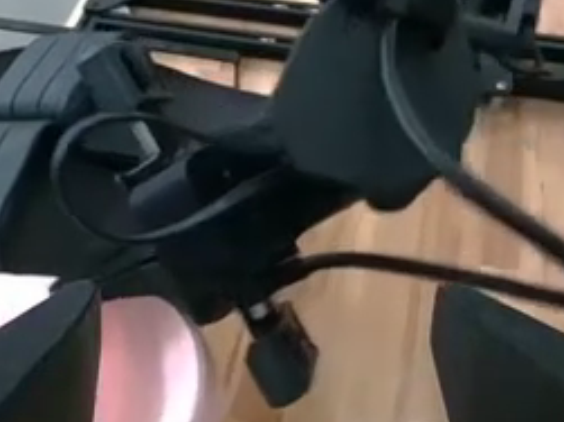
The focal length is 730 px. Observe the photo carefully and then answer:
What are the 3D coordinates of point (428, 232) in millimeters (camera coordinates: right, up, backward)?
(125, -18, -648)

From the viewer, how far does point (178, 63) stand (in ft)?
2.488

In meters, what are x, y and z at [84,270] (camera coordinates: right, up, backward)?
(-0.075, -0.022, -0.270)

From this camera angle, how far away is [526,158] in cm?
70.3

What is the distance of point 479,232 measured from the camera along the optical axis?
65.0 centimetres

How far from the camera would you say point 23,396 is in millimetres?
71

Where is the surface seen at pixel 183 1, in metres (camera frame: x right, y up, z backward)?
(-0.111, 0.232, -0.793)

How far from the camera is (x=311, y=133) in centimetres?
25.4

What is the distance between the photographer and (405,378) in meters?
0.568

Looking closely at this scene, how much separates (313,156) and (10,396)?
0.194 metres

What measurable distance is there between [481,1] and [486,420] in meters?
0.233

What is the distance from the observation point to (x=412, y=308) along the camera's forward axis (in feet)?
1.980

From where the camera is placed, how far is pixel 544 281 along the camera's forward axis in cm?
62.3

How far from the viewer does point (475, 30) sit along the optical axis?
0.264m
